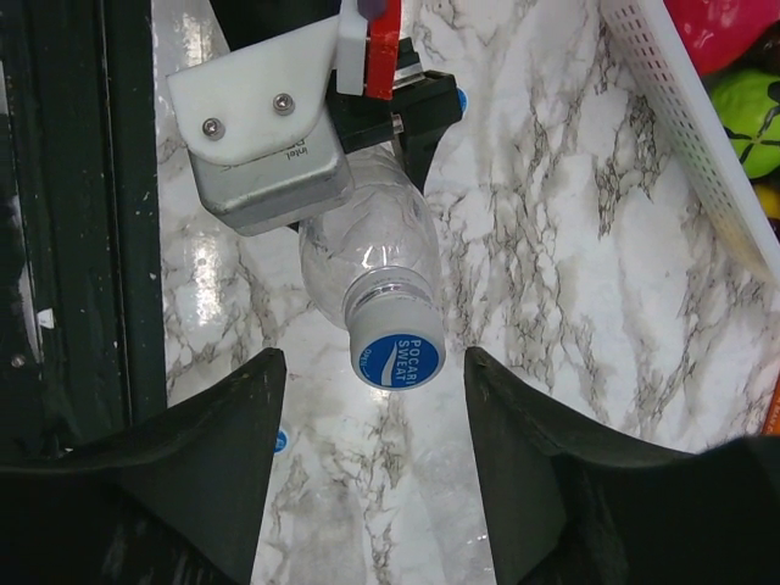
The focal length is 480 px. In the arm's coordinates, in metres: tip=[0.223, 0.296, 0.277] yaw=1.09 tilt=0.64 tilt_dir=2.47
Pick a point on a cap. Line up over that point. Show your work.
Cap: pixel (396, 329)
Where the gripper would land: (373, 358)
Error right in the image: about 0.007 m
Error up in the image: about 0.010 m
Image right, in the arm's axes = (cos(yaw), sin(yaw)) = (cos(1.09), sin(1.09)) = (0.462, 0.887)
Image up, in the arm's axes = (-sin(yaw), cos(yaw)) = (-0.887, 0.462)
Move = error right * image right + error up * image up = 0.007 * (0.462, 0.887) + 0.010 * (-0.887, 0.462) = (-0.006, 0.011) m
Target = tip + move = (0.223, 0.296) + (-0.006, 0.011) = (0.217, 0.307) m
Distance to move = sqrt((-0.006)^2 + 0.011^2) = 0.013 m
Lined up already (within 0.02 m)? 0.013 < 0.02, so yes
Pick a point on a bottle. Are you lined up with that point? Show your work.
Bottle: pixel (369, 252)
Where the gripper would land: (373, 358)
Error right in the image: about 0.002 m
Error up in the image: about 0.028 m
Image right, in the arm's axes = (cos(yaw), sin(yaw)) = (cos(1.09), sin(1.09)) = (0.462, 0.887)
Image up, in the arm's axes = (-sin(yaw), cos(yaw)) = (-0.887, 0.462)
Move = error right * image right + error up * image up = 0.002 * (0.462, 0.887) + 0.028 * (-0.887, 0.462) = (-0.024, 0.015) m
Target = tip + move = (0.223, 0.296) + (-0.024, 0.015) = (0.199, 0.311) m
Distance to move = sqrt((-0.024)^2 + 0.015^2) = 0.028 m
Lined up (within 0.02 m)? 0.028 >= 0.02, so no
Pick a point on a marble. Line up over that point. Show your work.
Marble: pixel (591, 277)
Where the gripper would land: (373, 358)
Error right in the image: about 0.230 m
Error up in the image: about -0.037 m (measured parallel to the ground, though from here the point appears above the landing spot)
Image right, in the arm's axes = (cos(yaw), sin(yaw)) = (cos(1.09), sin(1.09)) = (0.462, 0.887)
Image up, in the arm's axes = (-sin(yaw), cos(yaw)) = (-0.887, 0.462)
Move = error right * image right + error up * image up = 0.230 * (0.462, 0.887) + (-0.037) * (-0.887, 0.462) = (0.139, 0.187) m
Target = tip + move = (0.223, 0.296) + (0.139, 0.187) = (0.362, 0.483) m
Distance to move = sqrt(0.139^2 + 0.187^2) = 0.233 m
Lined up already (within 0.02 m)? 0.233 >= 0.02, so no
